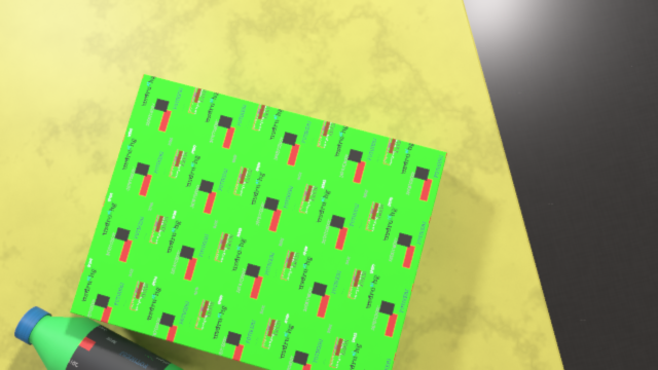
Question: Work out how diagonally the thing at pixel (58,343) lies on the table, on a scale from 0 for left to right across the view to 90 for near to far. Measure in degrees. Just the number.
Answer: 27

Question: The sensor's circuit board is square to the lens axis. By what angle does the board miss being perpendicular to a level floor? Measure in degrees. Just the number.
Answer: 83

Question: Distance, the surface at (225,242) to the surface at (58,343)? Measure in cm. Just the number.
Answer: 16.3

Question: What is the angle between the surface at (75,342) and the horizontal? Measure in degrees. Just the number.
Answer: 28

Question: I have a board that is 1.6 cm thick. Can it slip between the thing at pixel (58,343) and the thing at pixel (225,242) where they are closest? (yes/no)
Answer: no

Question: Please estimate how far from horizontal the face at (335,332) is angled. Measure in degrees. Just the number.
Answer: 0

